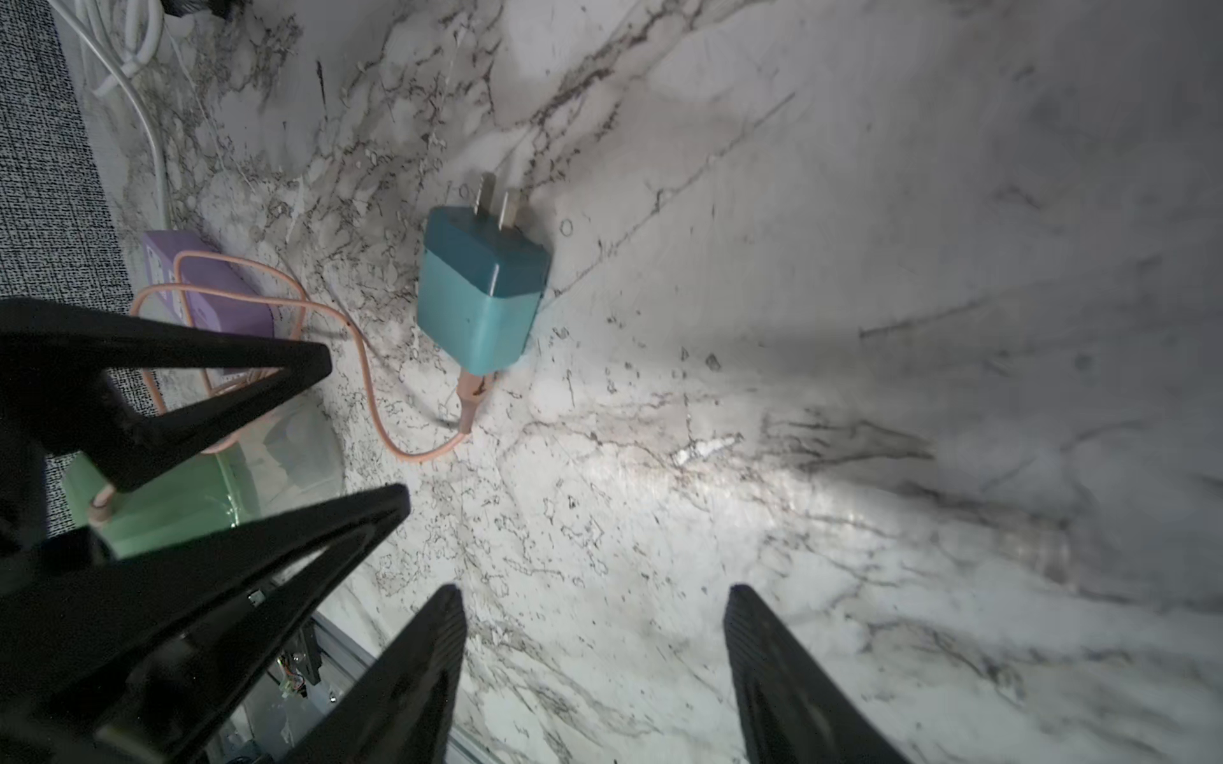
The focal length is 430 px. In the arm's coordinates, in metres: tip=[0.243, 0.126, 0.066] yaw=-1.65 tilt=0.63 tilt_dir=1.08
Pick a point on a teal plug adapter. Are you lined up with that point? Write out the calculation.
Teal plug adapter: pixel (486, 266)
Where the gripper would land if lowered straight down: (696, 499)
Error right in the picture ≈ -0.064 m
Error up in the picture ≈ 0.070 m
Picture right, in the arm's axes = (cos(yaw), sin(yaw)) = (cos(-1.65), sin(-1.65)) = (-0.079, -0.997)
Picture up, in the arm's axes = (-sin(yaw), cos(yaw)) = (0.997, -0.079)
Move = error right × picture right + error up × picture up = -0.064 × (-0.079, -0.997) + 0.070 × (0.997, -0.079) = (0.075, 0.058) m
Target = tip + move = (0.243, 0.126) + (0.075, 0.058) = (0.318, 0.184) m
Distance to move = √(0.075² + 0.058²) = 0.095 m
Lined up (within 0.02 m)? 0.095 ≥ 0.02, so no
